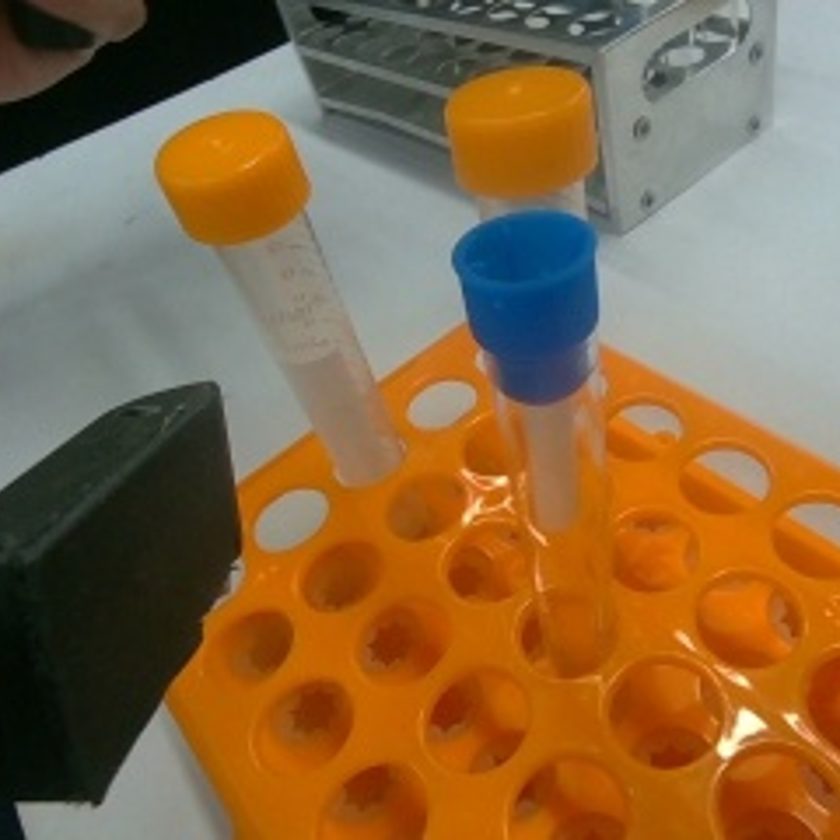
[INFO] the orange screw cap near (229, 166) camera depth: 0.110 metres
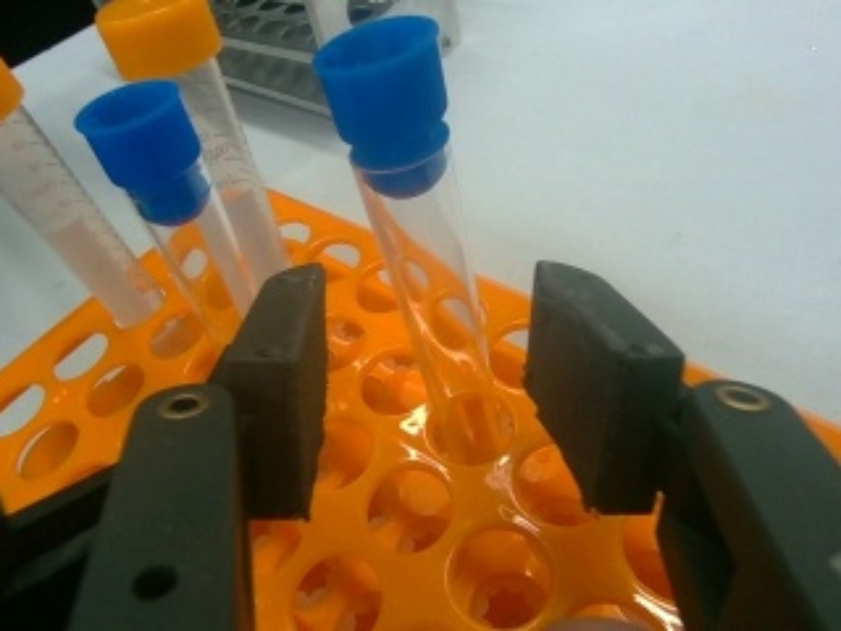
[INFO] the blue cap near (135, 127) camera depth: 0.082 metres
